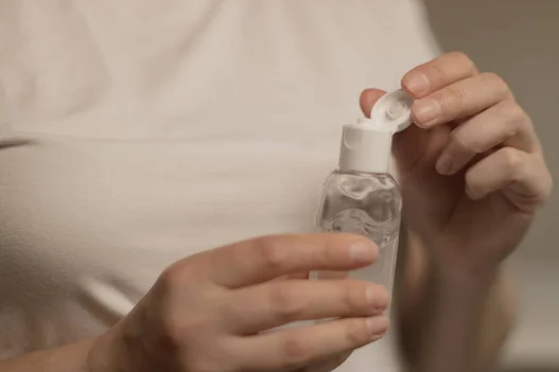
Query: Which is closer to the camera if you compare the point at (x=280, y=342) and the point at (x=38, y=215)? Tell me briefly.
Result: Should be the point at (x=280, y=342).
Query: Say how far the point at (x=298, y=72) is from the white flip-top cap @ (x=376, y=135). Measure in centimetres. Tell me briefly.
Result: Approximately 12.8 cm.
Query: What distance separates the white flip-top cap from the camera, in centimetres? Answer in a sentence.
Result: That's 45.4 cm.
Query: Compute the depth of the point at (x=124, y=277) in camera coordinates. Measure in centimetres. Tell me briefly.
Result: About 50.7 cm from the camera.
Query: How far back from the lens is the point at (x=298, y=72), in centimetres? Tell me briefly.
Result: 57.1 cm.
